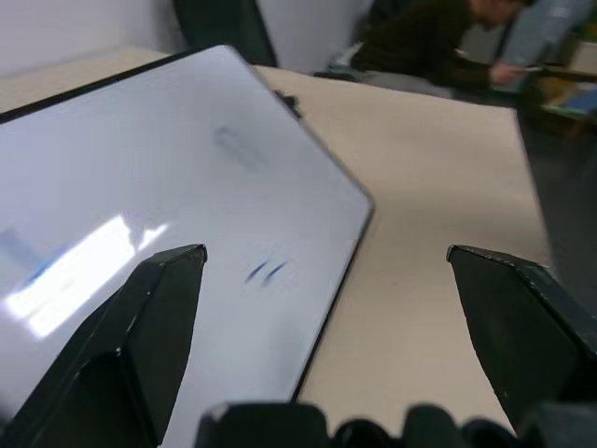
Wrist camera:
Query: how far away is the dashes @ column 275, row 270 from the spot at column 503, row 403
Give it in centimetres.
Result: 16.9 cm.
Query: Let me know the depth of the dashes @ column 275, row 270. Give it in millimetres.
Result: 236 mm.
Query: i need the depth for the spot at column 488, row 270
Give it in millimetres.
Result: 84 mm.
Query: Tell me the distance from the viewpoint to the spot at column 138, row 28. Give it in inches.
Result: 33.2 in.
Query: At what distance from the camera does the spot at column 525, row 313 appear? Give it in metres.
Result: 0.070 m.
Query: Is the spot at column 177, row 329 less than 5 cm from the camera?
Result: No.
